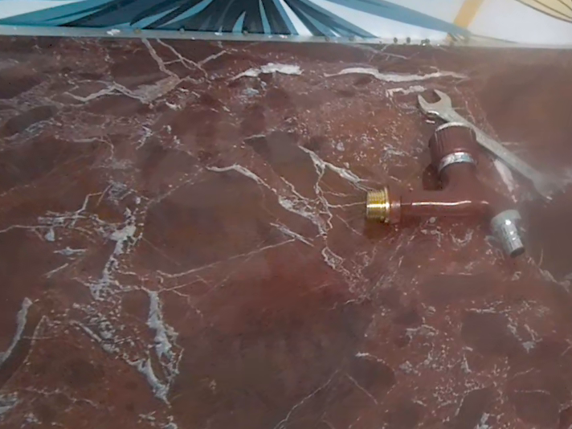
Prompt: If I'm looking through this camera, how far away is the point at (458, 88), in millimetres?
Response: I'd estimate 474 millimetres.

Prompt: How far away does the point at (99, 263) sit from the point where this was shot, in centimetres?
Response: 39.2 centimetres, roughly.

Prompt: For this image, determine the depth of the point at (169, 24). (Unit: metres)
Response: Depth: 0.556 metres.

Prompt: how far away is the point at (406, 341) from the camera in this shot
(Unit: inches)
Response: It's roughly 13.3 inches from the lens.

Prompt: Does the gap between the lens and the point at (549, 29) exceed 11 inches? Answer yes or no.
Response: Yes

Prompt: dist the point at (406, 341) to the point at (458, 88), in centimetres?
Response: Estimated: 24.2 centimetres.

